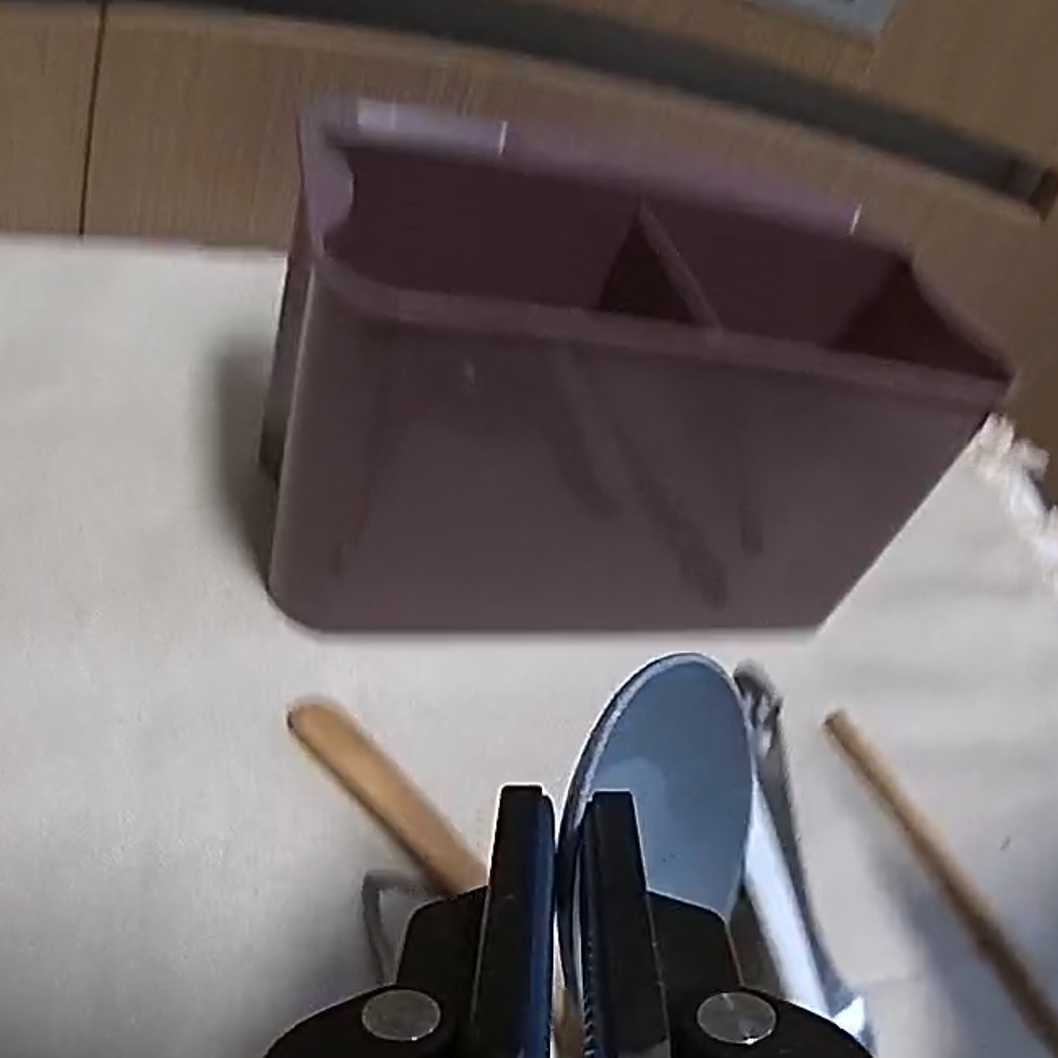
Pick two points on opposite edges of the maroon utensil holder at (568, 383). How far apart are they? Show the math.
Physical size ≈ 13.3 cm
Edge pixels: (611, 631), (667, 157)
Size in the image = √((667 - 611)² + (631 - 157)²) = 477 px
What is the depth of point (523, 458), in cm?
21.8
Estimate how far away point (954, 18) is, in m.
0.354
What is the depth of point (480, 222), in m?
0.251
